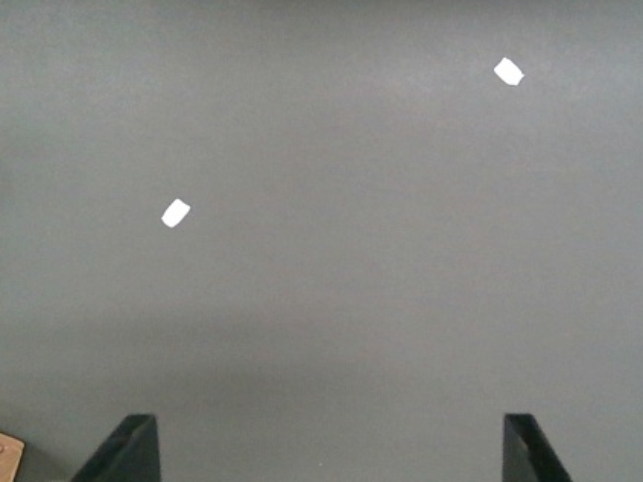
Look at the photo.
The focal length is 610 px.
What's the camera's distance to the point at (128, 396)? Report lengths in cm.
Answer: 64.8
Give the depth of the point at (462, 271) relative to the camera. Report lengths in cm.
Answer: 59.3
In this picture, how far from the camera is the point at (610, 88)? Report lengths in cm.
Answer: 55.0
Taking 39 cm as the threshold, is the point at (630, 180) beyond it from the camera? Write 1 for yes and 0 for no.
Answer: 1
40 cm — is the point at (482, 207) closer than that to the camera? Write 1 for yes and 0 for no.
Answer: 0
